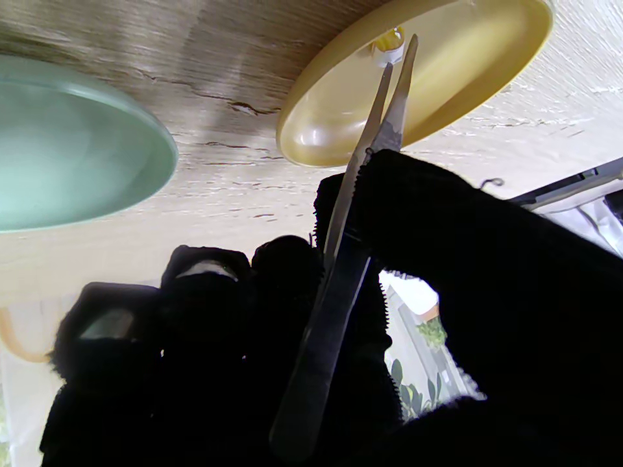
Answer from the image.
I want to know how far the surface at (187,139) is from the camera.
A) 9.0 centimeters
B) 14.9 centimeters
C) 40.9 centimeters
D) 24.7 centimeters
B) 14.9 centimeters
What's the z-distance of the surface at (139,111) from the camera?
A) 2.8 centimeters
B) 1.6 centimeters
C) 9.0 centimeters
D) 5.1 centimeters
C) 9.0 centimeters
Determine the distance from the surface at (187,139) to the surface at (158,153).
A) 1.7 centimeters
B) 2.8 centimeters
B) 2.8 centimeters
